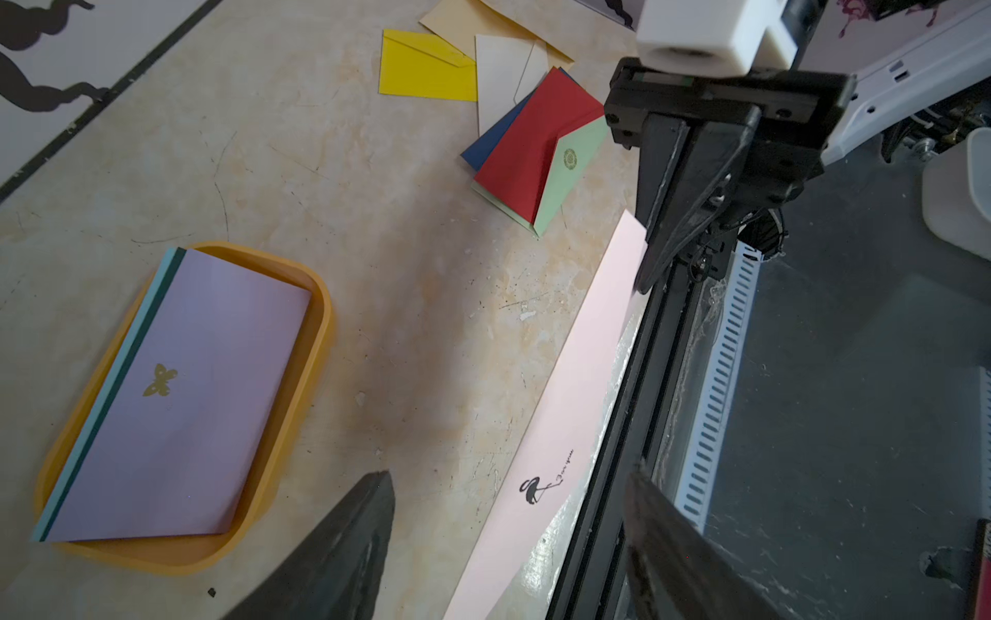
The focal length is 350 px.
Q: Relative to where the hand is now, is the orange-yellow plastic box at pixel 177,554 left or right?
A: left
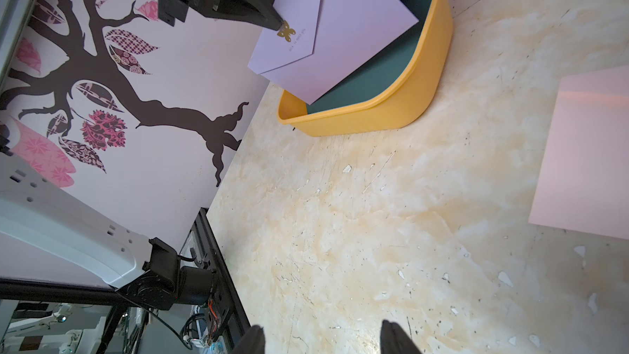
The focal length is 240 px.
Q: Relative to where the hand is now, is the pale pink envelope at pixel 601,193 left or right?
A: right
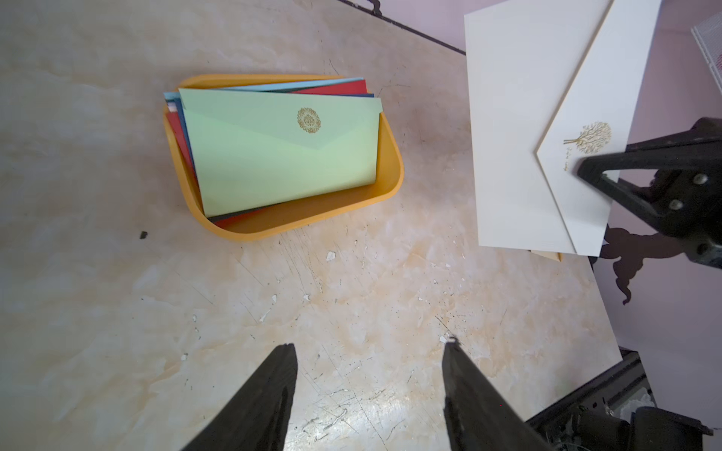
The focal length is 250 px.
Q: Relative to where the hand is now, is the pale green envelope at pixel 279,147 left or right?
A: left
